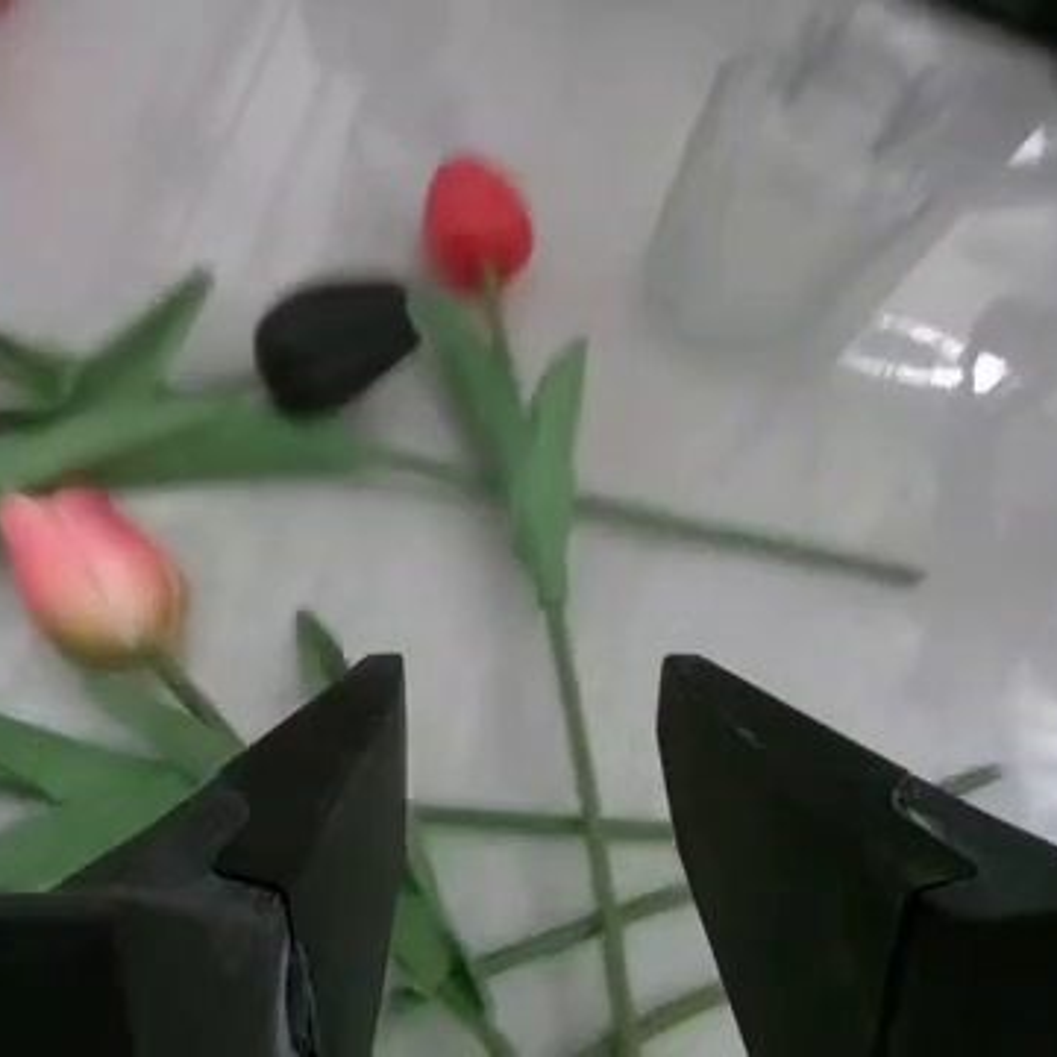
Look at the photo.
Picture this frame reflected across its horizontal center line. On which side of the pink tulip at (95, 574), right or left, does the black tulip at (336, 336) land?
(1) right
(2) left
(1) right
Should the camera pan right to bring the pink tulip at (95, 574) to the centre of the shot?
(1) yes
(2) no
(2) no
